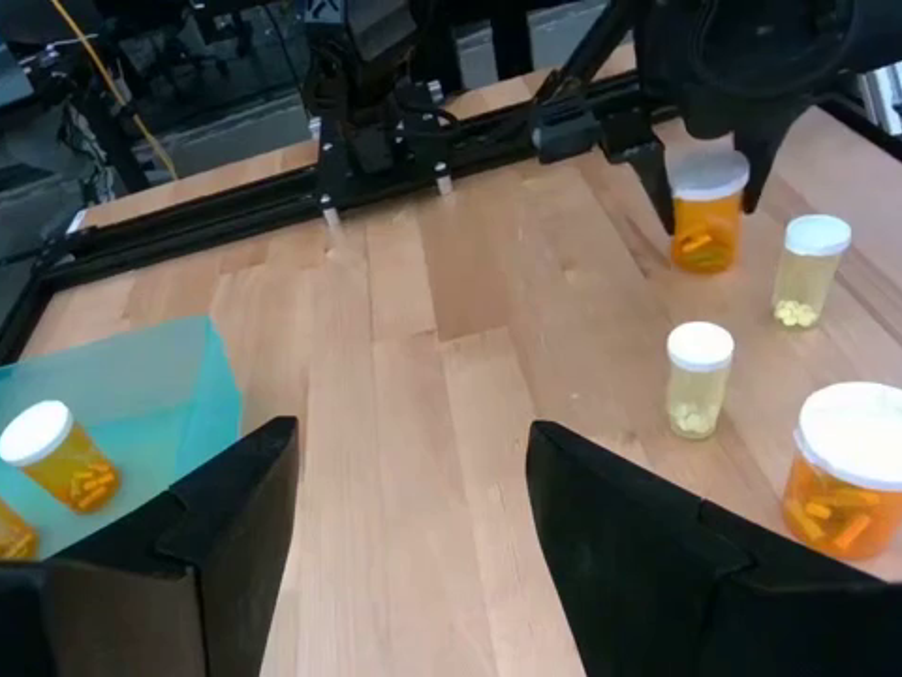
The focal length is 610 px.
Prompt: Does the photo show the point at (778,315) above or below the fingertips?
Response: above

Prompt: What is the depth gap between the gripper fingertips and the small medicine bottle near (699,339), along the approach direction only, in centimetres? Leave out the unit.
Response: 16.8

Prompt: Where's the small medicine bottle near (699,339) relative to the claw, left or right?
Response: right

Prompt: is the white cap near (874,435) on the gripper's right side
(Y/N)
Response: Y

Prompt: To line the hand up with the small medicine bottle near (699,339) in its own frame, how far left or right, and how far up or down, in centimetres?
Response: 14.6 right and 3.8 down

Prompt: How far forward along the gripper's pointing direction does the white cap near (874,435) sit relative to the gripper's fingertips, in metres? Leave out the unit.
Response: 0.101

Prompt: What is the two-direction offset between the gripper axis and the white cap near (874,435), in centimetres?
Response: 17.8 right and 5.1 down

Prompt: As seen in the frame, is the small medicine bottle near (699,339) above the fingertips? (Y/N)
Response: Y

